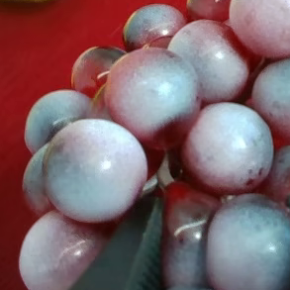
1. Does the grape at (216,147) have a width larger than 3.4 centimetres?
Nope.
